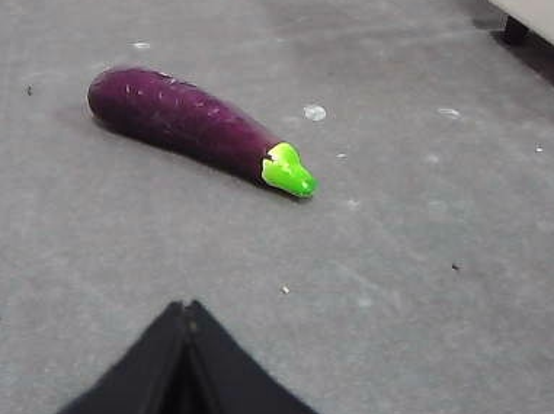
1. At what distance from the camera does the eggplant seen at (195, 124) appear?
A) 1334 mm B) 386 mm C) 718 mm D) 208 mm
B
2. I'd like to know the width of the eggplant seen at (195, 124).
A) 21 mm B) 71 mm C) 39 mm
C
